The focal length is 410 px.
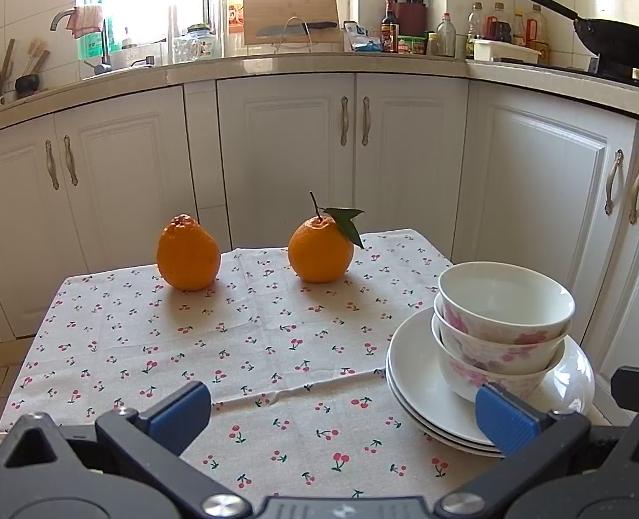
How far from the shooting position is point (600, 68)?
0.769 meters

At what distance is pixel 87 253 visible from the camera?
1.072 meters

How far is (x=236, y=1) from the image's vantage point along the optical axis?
1279 mm

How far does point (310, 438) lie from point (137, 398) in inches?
6.57

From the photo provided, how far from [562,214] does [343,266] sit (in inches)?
26.28

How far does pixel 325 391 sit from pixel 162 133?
0.900 meters

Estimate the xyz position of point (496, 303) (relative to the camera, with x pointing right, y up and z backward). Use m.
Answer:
(0.145, -0.035, -0.311)

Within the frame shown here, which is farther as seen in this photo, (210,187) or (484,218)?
(484,218)

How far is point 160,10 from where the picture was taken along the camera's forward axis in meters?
1.274

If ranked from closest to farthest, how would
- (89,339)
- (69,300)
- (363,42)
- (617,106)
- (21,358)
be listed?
(89,339)
(69,300)
(617,106)
(21,358)
(363,42)

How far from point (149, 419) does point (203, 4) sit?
5.397ft

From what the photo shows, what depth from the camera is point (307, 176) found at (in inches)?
45.66

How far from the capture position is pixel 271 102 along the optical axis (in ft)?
3.400

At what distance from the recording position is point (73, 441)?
0.254 ft

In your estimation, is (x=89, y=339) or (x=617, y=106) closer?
(x=89, y=339)

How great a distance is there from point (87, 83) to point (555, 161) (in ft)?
3.830

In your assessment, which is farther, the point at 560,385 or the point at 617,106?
the point at 617,106

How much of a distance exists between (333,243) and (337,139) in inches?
28.50

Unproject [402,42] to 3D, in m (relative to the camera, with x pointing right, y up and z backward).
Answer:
(0.297, 0.818, -1.350)

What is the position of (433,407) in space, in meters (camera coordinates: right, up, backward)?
(0.088, -0.114, -0.293)

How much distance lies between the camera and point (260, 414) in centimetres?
32.3

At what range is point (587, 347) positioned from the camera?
814mm

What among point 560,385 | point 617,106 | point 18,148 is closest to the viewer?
point 560,385
